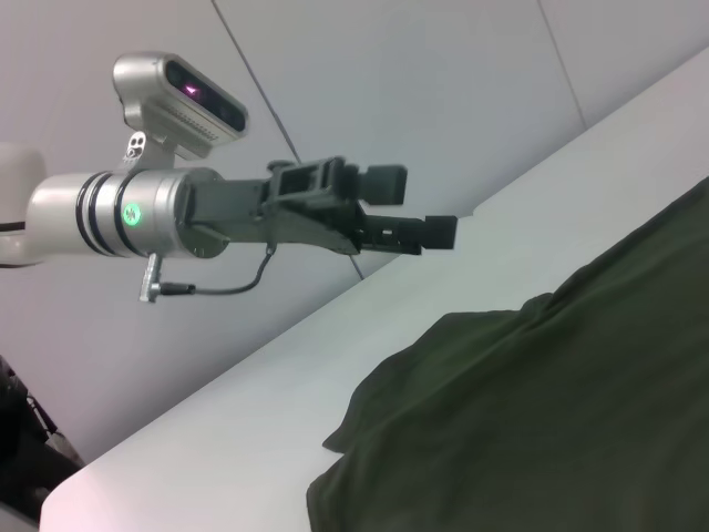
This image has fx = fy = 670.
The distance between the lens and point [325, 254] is 86.3 cm.
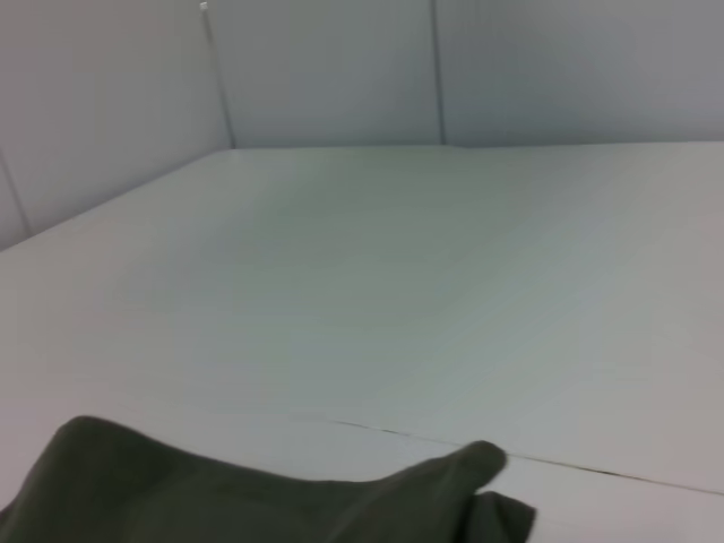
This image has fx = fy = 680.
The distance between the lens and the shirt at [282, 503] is 34.5 cm.
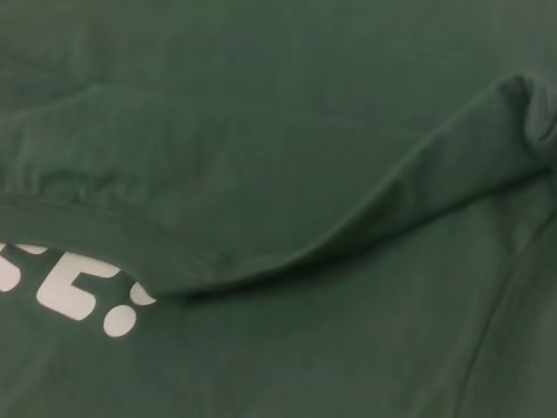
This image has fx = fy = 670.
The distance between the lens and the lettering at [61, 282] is 28.6 cm.
